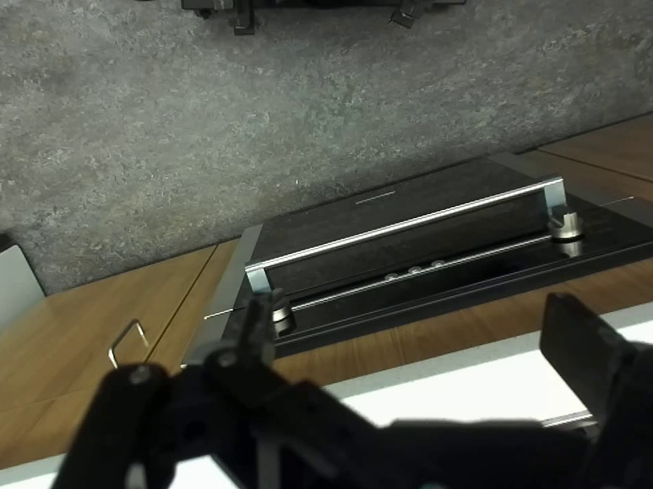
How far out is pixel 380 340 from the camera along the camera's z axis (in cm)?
55.4

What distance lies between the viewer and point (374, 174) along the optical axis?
1.265 m

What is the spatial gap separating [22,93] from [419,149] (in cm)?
98.4

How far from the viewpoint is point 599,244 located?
1.874 feet

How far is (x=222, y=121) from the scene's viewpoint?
122.3cm

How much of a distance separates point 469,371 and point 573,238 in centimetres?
27.2

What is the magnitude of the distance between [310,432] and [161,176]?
126.6 centimetres

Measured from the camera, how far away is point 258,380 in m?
0.107

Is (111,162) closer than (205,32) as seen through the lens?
No

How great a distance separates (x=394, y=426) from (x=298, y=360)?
0.493 meters

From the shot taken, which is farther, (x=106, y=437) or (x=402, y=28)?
(x=402, y=28)

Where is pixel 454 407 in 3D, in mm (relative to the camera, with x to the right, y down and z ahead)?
(111, 142, 436)

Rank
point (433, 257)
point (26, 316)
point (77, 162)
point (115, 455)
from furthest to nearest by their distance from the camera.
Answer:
point (77, 162), point (26, 316), point (433, 257), point (115, 455)

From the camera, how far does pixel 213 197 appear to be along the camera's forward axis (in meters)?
1.279

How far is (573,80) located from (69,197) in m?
1.279

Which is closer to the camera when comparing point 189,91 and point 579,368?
point 579,368

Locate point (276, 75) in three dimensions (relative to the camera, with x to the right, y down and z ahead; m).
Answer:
(-0.120, -0.407, 1.192)

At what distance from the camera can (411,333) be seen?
54.7cm

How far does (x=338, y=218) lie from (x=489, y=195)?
0.972 ft

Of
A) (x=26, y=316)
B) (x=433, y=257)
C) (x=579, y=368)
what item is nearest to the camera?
(x=579, y=368)

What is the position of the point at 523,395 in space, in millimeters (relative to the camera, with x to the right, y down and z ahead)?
(167, 129, 431)

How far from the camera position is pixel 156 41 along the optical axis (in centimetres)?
116.6

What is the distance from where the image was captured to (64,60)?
1.176 meters
